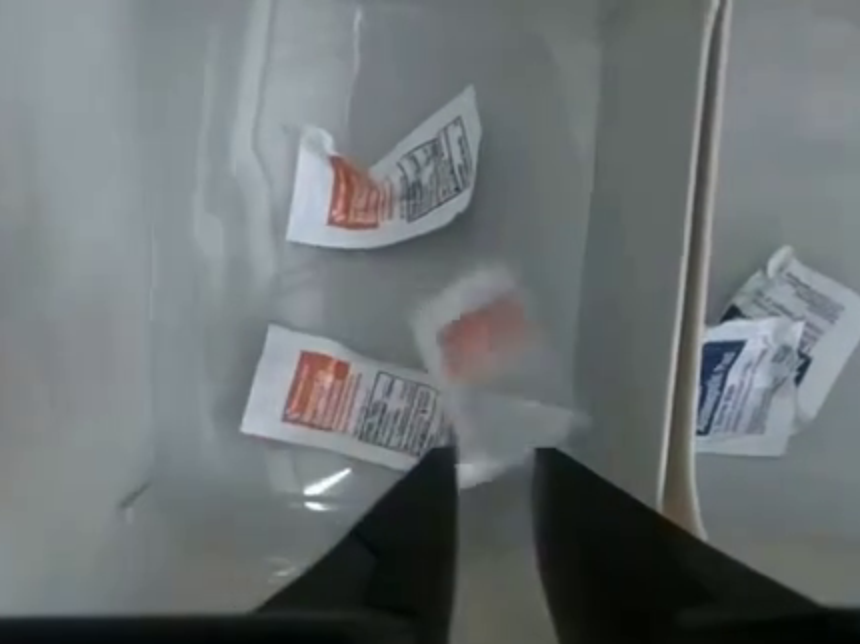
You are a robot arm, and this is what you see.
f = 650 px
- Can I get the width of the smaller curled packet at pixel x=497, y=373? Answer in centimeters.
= 3.4
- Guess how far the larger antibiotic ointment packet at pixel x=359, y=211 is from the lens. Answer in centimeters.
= 18.0
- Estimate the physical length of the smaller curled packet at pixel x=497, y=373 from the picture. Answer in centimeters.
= 5.8
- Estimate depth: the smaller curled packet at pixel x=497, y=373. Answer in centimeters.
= 19.2
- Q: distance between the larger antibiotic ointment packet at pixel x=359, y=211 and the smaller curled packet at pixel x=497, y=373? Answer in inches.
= 2.4
